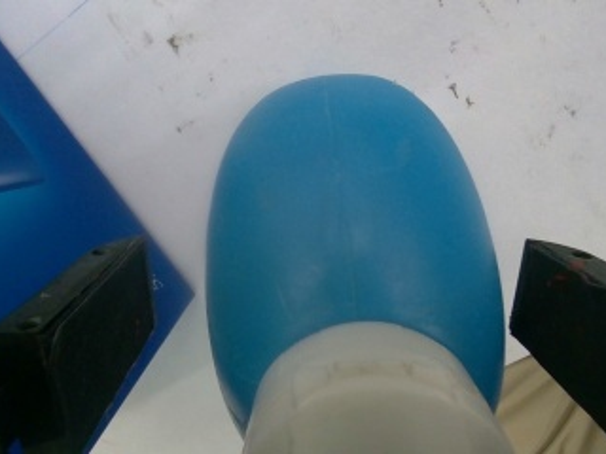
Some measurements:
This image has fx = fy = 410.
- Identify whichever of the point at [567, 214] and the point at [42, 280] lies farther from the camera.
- It would be the point at [567, 214].
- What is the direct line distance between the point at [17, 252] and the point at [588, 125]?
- Close to 26.9 cm.
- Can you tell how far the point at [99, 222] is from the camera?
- The depth is 20.0 cm.
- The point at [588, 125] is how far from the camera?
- 21.5 cm.
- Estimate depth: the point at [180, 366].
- It's 26.0 cm away.
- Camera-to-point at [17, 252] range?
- 14.9 cm from the camera.
